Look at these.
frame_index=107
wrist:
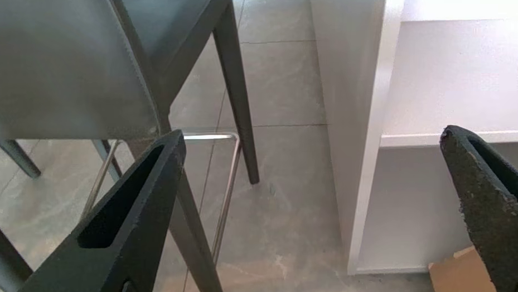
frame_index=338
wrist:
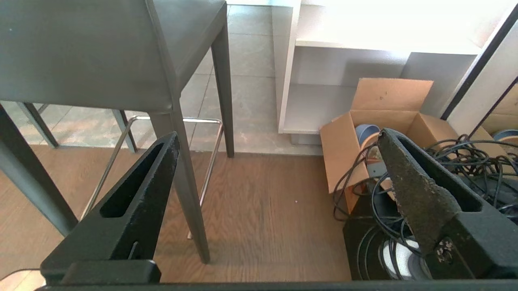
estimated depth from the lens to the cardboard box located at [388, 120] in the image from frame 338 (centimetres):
90.4
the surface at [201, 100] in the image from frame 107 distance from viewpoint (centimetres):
130.6
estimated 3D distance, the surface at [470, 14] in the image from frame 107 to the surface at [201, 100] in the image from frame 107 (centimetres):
90.3
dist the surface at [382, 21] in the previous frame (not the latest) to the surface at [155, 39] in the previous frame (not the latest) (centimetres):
25.8
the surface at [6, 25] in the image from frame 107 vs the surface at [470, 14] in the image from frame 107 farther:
surface at [470, 14] in the image from frame 107
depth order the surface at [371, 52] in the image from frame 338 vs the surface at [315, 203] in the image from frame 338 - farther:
surface at [371, 52] in the image from frame 338
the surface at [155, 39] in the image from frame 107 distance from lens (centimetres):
43.0
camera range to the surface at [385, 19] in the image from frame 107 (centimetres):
32.3
